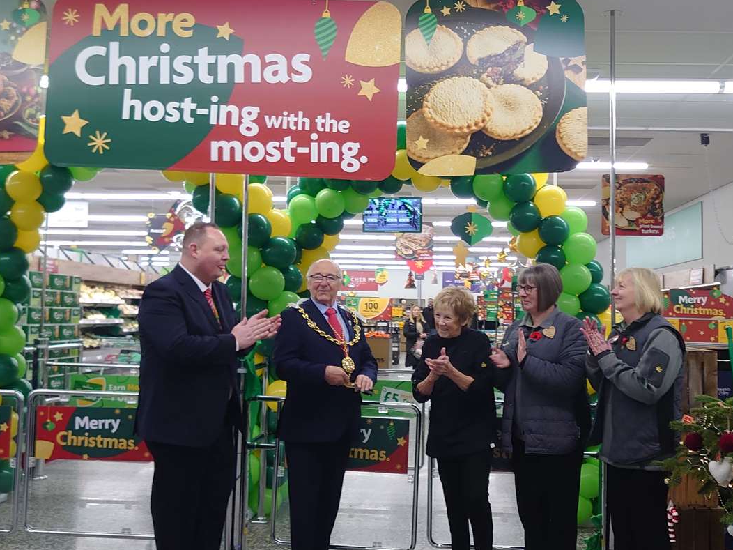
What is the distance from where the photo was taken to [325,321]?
351cm

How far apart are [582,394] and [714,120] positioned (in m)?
5.56

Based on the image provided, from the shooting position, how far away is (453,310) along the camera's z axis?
337 cm

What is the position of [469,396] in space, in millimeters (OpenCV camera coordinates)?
(492, 576, 3323)

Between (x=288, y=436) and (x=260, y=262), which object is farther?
(x=260, y=262)

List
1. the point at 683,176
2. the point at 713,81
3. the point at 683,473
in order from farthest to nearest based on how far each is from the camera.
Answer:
the point at 683,176
the point at 713,81
the point at 683,473

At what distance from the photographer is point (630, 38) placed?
5.21 metres

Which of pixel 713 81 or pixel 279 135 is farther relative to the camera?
pixel 713 81

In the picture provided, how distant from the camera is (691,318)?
5425 mm

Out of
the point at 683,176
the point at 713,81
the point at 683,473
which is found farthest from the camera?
the point at 683,176

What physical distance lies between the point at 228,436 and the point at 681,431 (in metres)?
2.11

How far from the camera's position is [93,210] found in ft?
50.2

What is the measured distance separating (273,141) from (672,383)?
83.1 inches

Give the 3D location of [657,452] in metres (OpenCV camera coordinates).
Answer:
(1.29, 0.79, 3.03)

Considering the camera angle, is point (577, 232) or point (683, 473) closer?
point (683, 473)

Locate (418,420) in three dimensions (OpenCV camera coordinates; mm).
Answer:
(297, 828, 3999)

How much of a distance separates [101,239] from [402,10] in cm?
1712

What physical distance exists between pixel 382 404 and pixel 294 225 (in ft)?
5.85

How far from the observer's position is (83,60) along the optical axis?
3.50m

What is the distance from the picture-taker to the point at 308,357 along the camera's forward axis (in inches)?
135

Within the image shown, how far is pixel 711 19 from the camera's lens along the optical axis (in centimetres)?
483

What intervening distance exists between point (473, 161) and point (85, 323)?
1060 centimetres

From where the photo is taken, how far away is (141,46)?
348 cm
